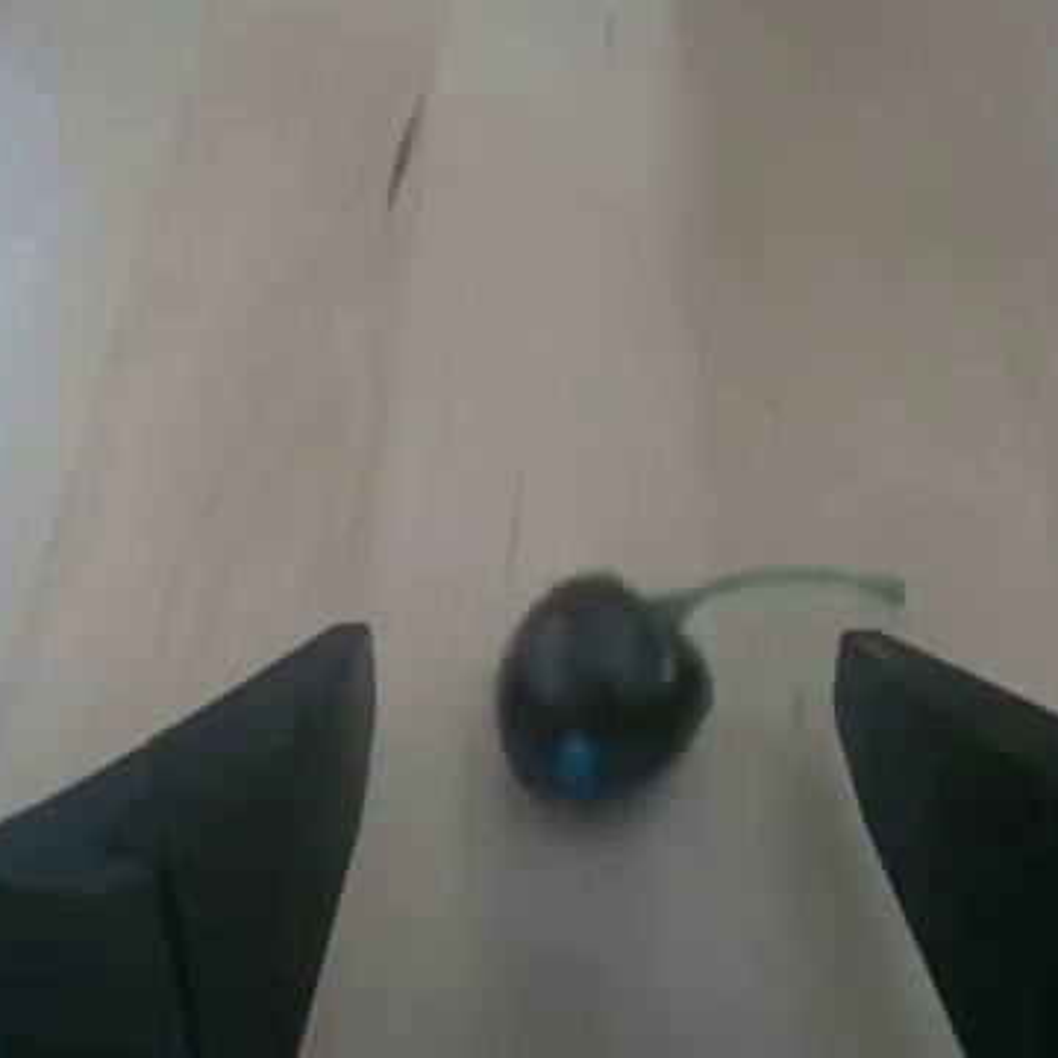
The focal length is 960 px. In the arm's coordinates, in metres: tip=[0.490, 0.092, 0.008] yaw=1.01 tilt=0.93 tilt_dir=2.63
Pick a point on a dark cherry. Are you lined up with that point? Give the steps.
Dark cherry: pixel (601, 686)
Going straight down, the gripper lands at: (623, 692)
Error right in the picture ≈ -0.003 m
Error up in the picture ≈ 0.001 m
Picture right, in the arm's axes = (cos(yaw), sin(yaw)) = (cos(1.01), sin(1.01)) = (0.532, 0.847)
Picture up, in the arm's axes = (-sin(yaw), cos(yaw)) = (-0.847, 0.532)
Move = error right × picture right + error up × picture up = -0.003 × (0.532, 0.847) + 0.001 × (-0.847, 0.532) = (-0.002, -0.002) m
New position = tip + move = (0.490, 0.092) + (-0.002, -0.002) = (0.488, 0.090) m
Length of the move = √((-0.002)² + (-0.002)²) = 0.003 m
Lined up (within 0.02 m)? 0.003 < 0.02, so yes
